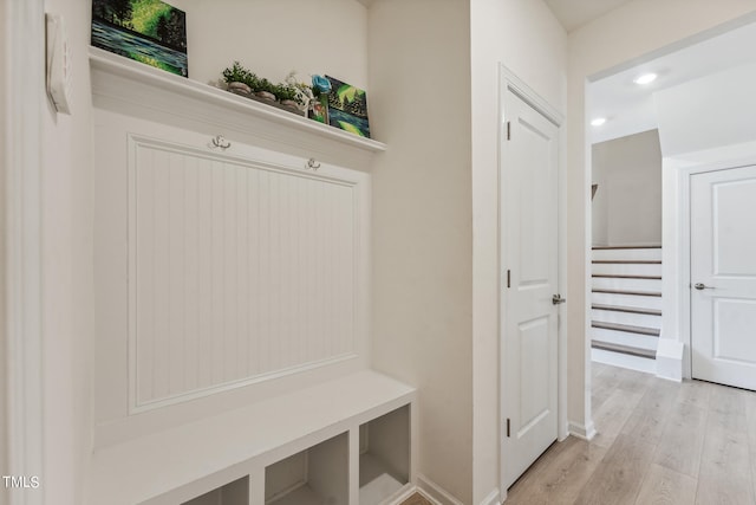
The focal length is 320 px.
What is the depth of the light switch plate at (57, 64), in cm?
50.0
